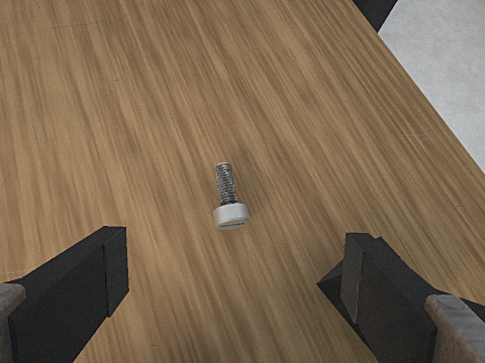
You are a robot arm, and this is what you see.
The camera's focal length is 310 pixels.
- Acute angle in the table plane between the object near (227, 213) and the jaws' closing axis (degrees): 78
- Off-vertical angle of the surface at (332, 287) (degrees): 0
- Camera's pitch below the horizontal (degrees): 64
